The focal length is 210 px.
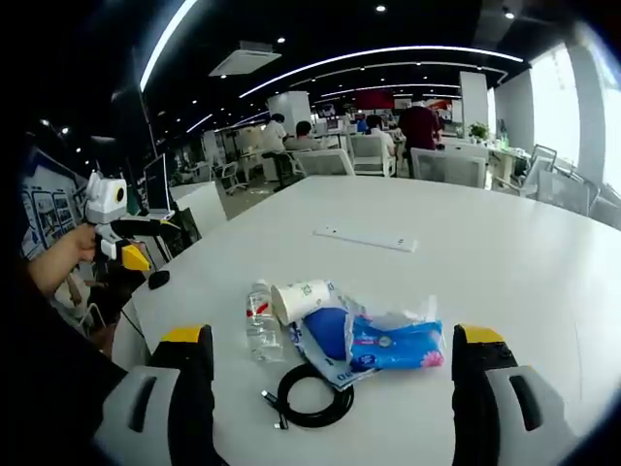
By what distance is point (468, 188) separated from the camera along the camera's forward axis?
2.626ft

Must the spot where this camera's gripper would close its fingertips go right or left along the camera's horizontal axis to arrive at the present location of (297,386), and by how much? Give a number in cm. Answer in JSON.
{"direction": "left", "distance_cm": 5.7}

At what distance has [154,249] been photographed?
1368 millimetres

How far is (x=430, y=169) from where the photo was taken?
1.032 m

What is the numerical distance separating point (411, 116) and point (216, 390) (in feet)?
10.254

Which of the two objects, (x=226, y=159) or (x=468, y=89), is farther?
(x=226, y=159)

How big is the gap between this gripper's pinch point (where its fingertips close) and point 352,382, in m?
0.151

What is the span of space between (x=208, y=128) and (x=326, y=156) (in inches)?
233.80

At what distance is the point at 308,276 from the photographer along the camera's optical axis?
465 millimetres

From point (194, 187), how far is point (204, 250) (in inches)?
70.16

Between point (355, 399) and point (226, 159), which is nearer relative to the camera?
point (355, 399)

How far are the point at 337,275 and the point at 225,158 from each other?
5768mm

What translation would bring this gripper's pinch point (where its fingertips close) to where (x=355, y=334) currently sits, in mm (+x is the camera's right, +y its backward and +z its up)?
(26, -125, -76)

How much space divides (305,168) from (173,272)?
1035 millimetres

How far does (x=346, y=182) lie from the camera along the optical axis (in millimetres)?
1046

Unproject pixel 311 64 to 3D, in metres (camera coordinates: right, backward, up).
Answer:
(-0.350, -3.279, 3.760)

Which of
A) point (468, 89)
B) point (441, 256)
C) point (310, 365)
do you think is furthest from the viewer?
point (468, 89)

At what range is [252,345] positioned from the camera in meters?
0.282

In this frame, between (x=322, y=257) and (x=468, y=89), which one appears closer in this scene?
(x=322, y=257)

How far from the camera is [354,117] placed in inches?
130.26

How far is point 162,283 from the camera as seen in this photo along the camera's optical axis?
48.5 cm

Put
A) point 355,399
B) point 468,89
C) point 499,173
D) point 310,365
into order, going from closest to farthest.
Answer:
point 355,399
point 310,365
point 499,173
point 468,89

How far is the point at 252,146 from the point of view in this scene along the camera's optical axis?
16.616ft

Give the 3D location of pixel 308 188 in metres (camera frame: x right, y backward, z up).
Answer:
(-0.103, -1.042, 0.251)

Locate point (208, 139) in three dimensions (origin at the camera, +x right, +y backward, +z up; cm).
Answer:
(-353.1, -477.8, 288.1)

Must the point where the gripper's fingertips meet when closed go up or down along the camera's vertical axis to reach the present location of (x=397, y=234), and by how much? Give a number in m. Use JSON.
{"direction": "up", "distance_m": 0.063}

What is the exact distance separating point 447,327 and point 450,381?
102mm
